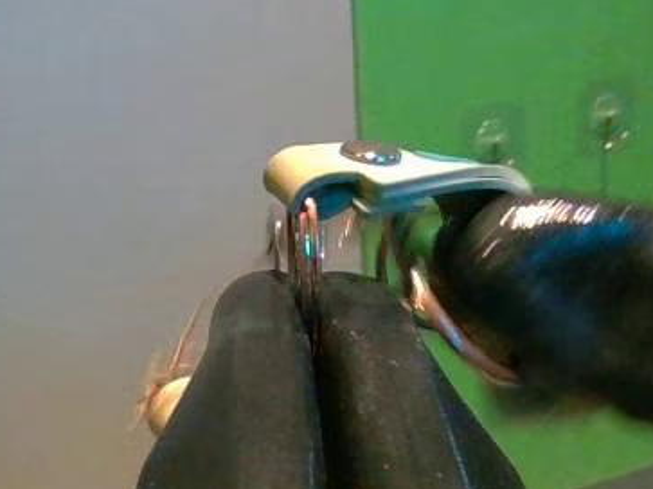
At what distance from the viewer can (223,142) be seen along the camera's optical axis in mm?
414

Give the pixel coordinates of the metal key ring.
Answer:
[304, 241]

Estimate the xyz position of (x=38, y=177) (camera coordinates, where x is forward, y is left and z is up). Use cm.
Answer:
(37.6, 15.3, 3.6)

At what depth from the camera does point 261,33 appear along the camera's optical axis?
16.00 inches

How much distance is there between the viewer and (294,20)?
16.23 inches

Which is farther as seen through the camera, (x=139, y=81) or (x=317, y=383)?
(x=139, y=81)

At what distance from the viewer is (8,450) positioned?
0.41 metres

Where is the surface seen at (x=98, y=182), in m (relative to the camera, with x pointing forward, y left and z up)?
(0.390, 0.125, 0.034)

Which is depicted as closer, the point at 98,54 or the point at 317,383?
the point at 317,383

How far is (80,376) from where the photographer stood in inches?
16.29

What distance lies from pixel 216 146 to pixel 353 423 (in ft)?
1.17

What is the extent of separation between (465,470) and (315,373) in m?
0.02

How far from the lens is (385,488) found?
62 mm

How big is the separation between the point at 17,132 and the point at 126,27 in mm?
80

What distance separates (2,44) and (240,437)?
1.146ft

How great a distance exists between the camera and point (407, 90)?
1.482ft

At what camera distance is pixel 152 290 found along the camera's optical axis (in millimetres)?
419

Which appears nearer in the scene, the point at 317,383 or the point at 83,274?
the point at 317,383
